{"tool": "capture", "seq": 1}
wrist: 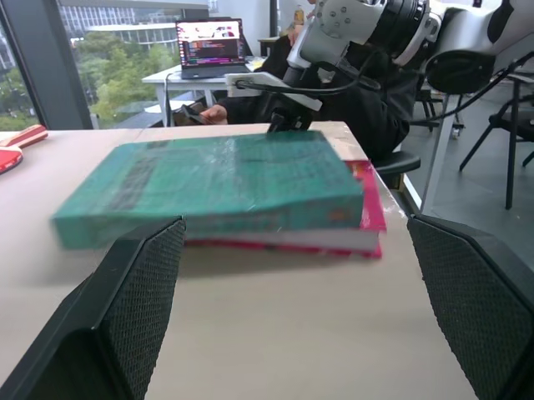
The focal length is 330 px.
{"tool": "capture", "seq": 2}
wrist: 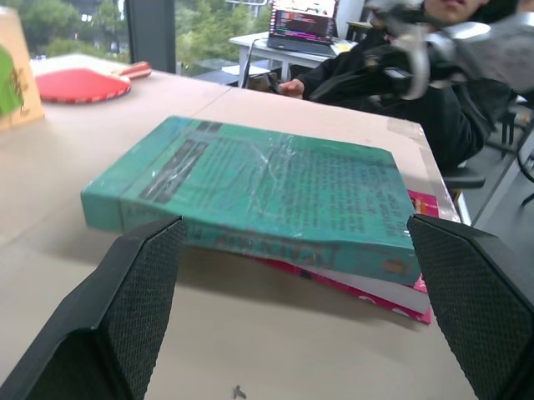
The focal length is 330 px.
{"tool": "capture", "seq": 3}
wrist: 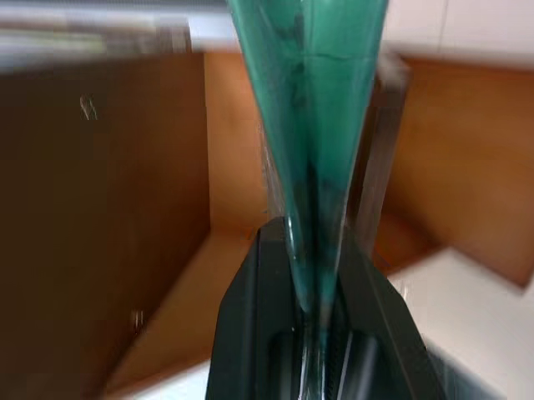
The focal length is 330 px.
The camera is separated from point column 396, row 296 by 3in.
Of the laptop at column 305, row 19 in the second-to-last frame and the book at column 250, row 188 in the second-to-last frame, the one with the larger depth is the laptop.
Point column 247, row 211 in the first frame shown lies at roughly 10in from the camera.
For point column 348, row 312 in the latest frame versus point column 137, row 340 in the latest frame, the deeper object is point column 137, row 340 in the latest frame.
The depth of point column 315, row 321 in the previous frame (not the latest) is 9in.
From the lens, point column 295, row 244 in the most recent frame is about 3in away.
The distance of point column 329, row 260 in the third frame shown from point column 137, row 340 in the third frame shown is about 8in.
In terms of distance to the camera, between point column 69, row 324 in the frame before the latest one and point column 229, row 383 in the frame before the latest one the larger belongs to point column 229, row 383 in the frame before the latest one.
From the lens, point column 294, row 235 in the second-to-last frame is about 8in away.
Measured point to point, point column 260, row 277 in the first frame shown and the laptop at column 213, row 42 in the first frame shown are 48in apart.
